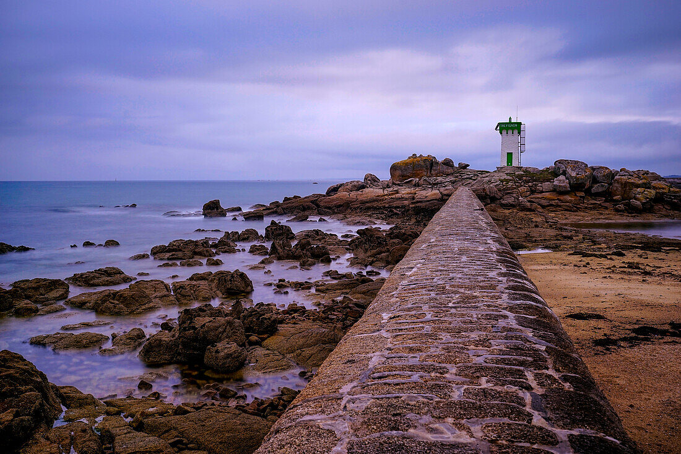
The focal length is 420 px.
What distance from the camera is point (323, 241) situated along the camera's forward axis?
1897 cm

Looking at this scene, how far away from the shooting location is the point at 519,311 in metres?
3.39

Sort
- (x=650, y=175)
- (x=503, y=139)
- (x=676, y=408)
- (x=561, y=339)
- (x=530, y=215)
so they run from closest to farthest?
(x=561, y=339), (x=676, y=408), (x=530, y=215), (x=650, y=175), (x=503, y=139)

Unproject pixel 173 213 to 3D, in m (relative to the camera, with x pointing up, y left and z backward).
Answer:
(1.43, 17.60, -44.06)

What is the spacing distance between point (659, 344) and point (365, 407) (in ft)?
15.6

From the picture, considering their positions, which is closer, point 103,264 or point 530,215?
point 103,264

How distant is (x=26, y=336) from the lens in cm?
784

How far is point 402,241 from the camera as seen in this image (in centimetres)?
1641

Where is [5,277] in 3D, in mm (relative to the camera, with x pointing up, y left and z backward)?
(-1757, 11745, -14688)

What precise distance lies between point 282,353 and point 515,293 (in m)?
3.79

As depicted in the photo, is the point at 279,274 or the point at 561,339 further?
the point at 279,274

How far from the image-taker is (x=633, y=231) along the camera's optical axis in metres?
19.2

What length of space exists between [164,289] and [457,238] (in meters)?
7.38

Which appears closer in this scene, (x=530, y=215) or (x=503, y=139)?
(x=530, y=215)

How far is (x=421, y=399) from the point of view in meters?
2.12

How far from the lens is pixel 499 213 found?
24.3 m

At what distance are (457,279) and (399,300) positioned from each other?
837 millimetres

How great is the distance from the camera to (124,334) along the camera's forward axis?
7328 millimetres

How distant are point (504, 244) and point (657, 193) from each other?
1067 inches

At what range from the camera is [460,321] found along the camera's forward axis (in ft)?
10.6

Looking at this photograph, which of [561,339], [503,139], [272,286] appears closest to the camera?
[561,339]

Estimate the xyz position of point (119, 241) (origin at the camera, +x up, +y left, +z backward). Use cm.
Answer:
(-83, 1233, -2336)

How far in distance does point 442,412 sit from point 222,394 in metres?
3.88
